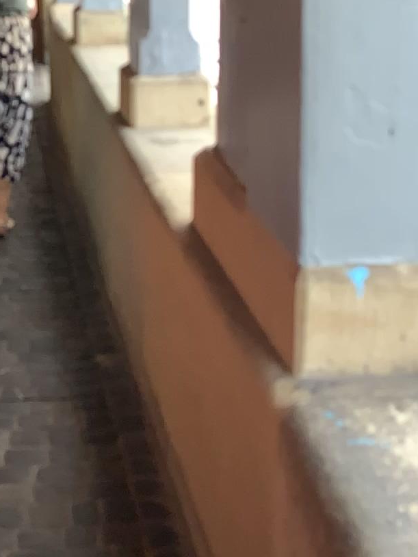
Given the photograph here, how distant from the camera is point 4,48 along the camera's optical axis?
4498 mm

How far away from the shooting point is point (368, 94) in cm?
171

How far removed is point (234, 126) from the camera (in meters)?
1.97

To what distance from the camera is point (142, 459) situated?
2928 mm

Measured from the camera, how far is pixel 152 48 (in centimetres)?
375

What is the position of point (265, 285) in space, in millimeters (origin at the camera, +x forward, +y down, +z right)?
(1952, 10, 99)

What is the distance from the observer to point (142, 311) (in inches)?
121

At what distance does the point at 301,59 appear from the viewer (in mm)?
1721

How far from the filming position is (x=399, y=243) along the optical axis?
1817 millimetres

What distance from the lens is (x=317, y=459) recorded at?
161 cm
